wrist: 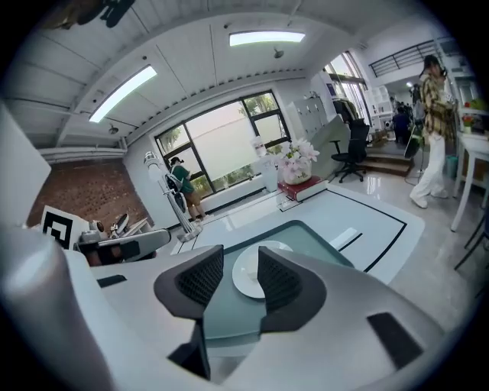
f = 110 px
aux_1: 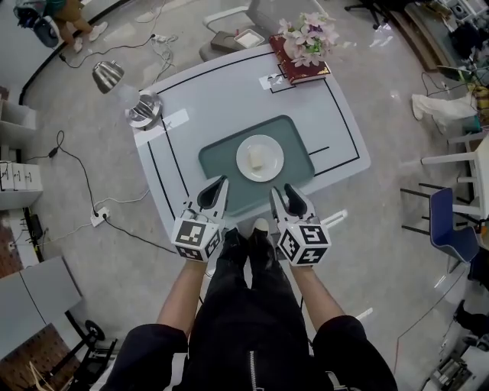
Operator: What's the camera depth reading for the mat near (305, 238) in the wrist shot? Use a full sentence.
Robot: The depth of the mat near (305, 238) in the wrist shot is 0.28 m.
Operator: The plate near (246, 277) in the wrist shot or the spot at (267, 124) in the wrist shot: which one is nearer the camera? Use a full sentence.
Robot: Comparing how far the plate near (246, 277) in the wrist shot and the spot at (267, 124) in the wrist shot are from the camera, the nearer is the plate near (246, 277) in the wrist shot.
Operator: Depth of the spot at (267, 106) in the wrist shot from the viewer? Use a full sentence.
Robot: The camera's distance to the spot at (267, 106) in the wrist shot comes out to 2.77 m.
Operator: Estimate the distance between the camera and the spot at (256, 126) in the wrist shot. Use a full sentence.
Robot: The camera's distance to the spot at (256, 126) in the wrist shot comes out to 2.90 m.
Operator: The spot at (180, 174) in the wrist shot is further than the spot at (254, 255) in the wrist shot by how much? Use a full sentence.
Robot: The front-to-back separation from the spot at (254, 255) in the wrist shot back to the spot at (180, 174) in the wrist shot is 1.86 m.
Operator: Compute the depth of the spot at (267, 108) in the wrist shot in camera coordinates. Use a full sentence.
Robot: The distance between the lens and the spot at (267, 108) in the wrist shot is 2.78 m.
